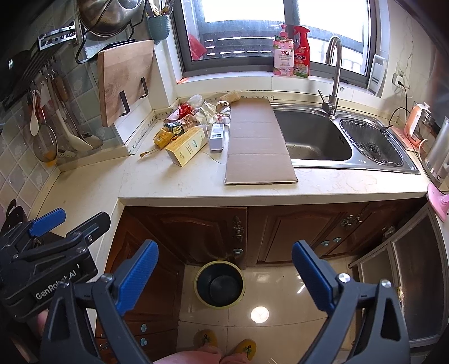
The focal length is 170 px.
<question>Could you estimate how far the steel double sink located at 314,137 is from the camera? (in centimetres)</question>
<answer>69.4 centimetres</answer>
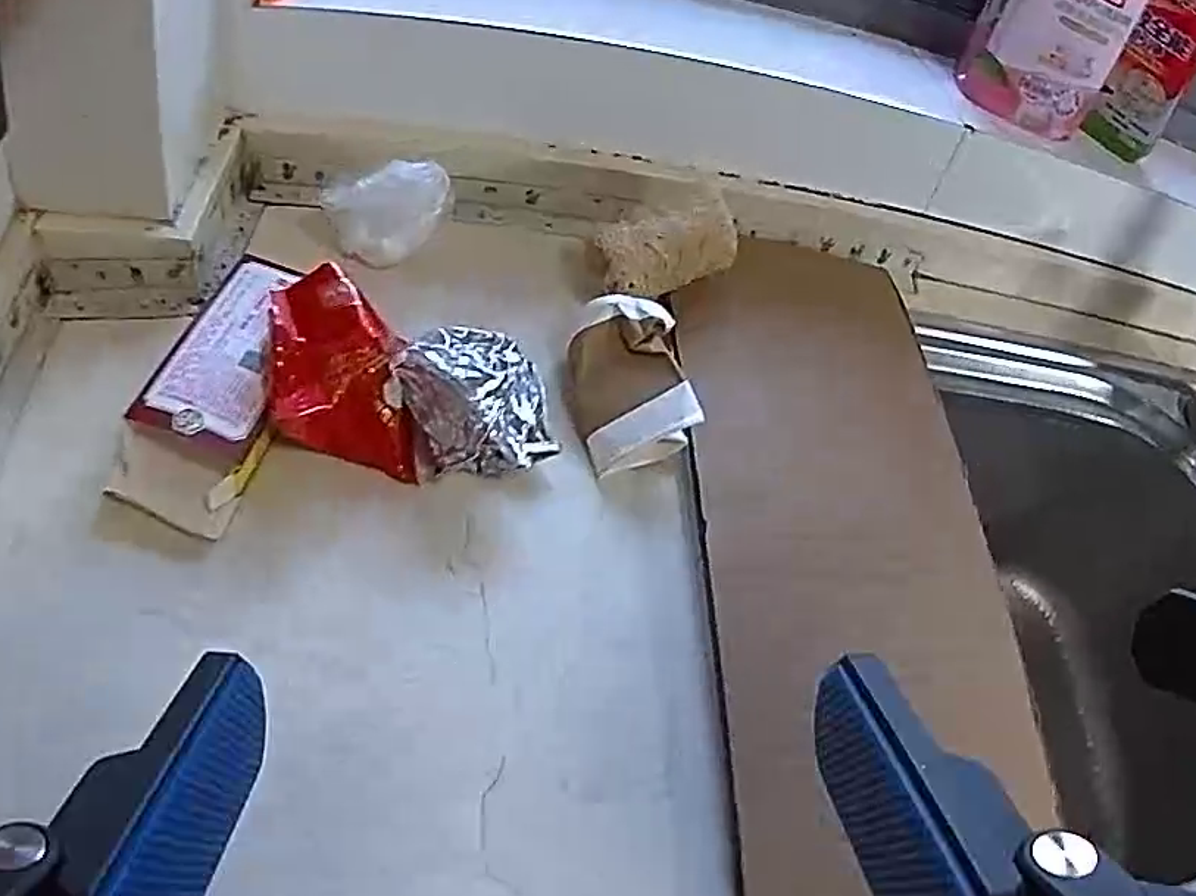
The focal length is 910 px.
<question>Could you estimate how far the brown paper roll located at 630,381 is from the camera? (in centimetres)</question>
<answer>42.7 centimetres</answer>
